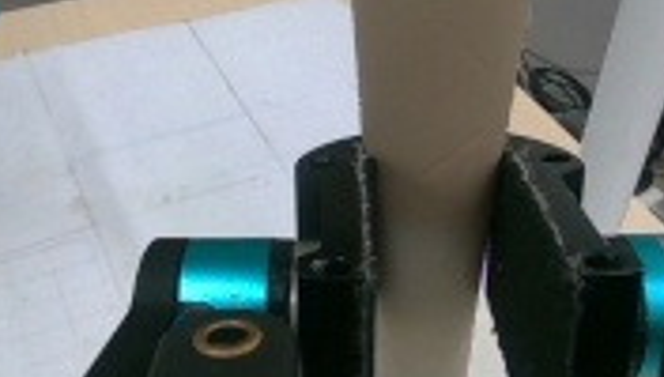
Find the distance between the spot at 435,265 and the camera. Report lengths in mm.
I'd say 109 mm.
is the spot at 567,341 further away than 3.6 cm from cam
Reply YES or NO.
YES
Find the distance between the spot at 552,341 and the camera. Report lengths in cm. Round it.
It's roughly 8 cm from the lens.
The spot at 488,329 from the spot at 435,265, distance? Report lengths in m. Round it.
Estimated: 0.34 m.
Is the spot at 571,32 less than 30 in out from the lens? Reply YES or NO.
NO
